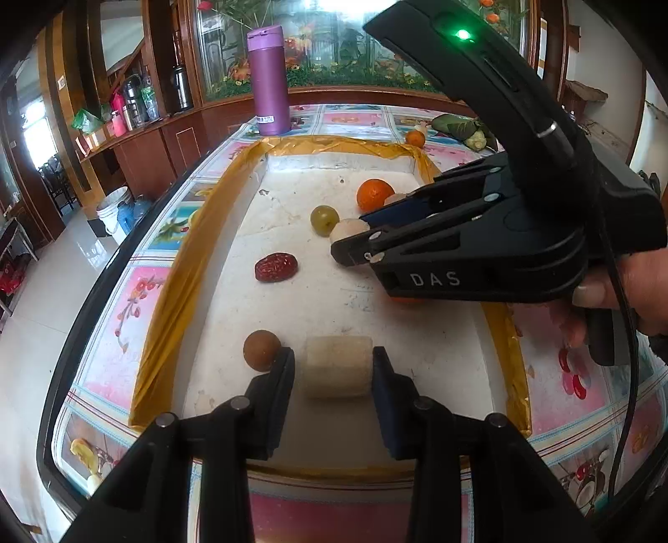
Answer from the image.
If a depth image from this camera shows near things brighter, would the purple flask at <277, 104> appear darker than the brown fruit at <261, 346>? yes
If the gripper traveled in a straight line from the camera to each object, which trip would be shorter, the brown fruit at <261, 346> or the purple flask at <277, 104>? the brown fruit
